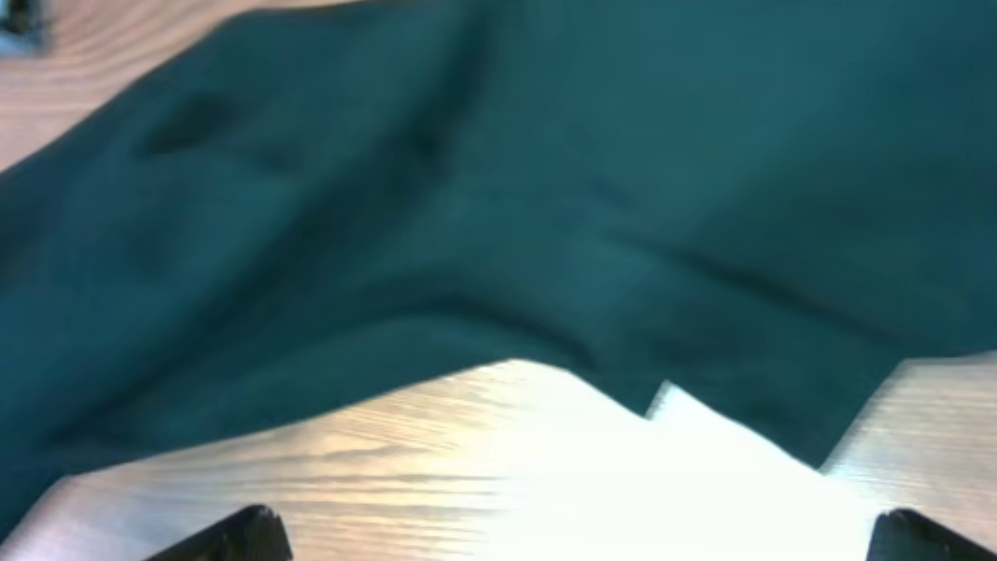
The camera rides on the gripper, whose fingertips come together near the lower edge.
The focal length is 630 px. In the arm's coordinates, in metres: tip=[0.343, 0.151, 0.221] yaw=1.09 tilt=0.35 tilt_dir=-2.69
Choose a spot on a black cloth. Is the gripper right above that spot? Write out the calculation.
Black cloth: pixel (746, 181)
Spot straight below the gripper: (709, 284)
Error right in the picture ≈ 0.015 m
Error up in the picture ≈ 0.049 m
Picture right, in the arm's axes = (cos(yaw), sin(yaw)) = (cos(1.09), sin(1.09)) = (0.462, 0.887)
Picture up, in the arm's axes = (-sin(yaw), cos(yaw)) = (-0.887, 0.462)
Move = error right × picture right + error up × picture up = 0.015 × (0.462, 0.887) + 0.049 × (-0.887, 0.462) = (-0.037, 0.036) m
New position = tip + move = (0.343, 0.151) + (-0.037, 0.036) = (0.306, 0.187) m
Length of the move = √((-0.037)² + 0.036²) = 0.052 m
Lined up (within 0.02 m)? 0.052 ≥ 0.02, so no
